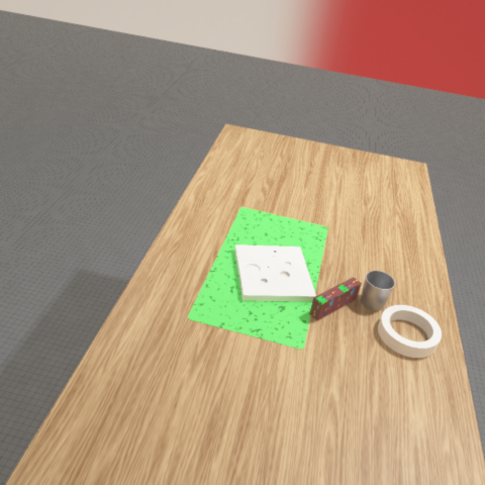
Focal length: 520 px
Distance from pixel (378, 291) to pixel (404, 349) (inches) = 4.4 inches
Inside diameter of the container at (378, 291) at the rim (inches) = 2.0 inches
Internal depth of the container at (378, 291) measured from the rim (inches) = 2.0 inches
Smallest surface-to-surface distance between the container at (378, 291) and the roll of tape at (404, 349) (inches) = 0.6 inches
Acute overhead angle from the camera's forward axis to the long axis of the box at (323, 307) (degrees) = 46 deg
